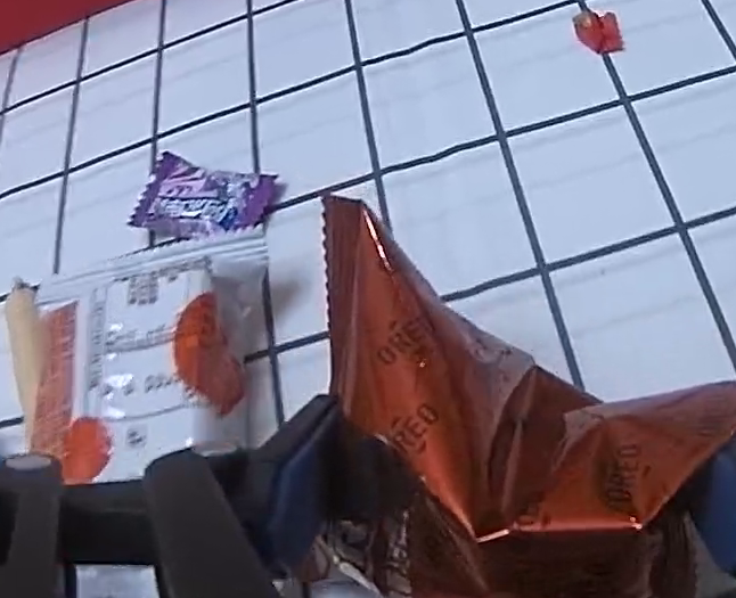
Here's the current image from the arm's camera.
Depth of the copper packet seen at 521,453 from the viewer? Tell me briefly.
11.6 cm or so.
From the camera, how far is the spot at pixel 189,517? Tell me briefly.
The depth is 8.3 cm.
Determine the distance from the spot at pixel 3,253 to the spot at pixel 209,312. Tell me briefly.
My estimate is 11.9 cm.
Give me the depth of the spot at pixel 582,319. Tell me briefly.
I'd say 20.4 cm.
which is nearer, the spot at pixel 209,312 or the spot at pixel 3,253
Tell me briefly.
The spot at pixel 209,312 is the nearer one.
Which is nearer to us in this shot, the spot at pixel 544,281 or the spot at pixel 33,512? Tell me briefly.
The spot at pixel 33,512 is nearer.
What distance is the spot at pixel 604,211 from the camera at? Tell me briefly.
Approximately 21.6 cm.
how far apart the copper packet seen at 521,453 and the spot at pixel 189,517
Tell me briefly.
They're about 5.1 cm apart.
